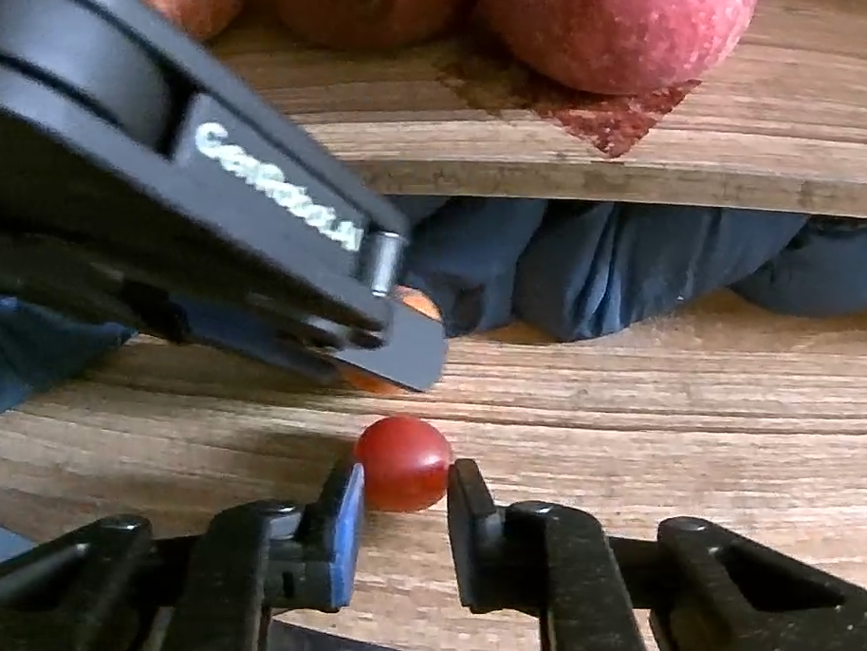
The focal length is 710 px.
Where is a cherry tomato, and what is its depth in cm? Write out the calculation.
Position in the image: (404, 455)
Edge pixels: (403, 417), (403, 511)
Apparent size = 511 − 417 = 94 px
Real size ≈ 2.0 cm
Distance = focal length × real size ÷ apparent size = 710 × 2.0 ÷ 94 = 15.1 cm
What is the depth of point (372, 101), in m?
0.18
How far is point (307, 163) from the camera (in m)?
0.09
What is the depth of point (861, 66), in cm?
16.4
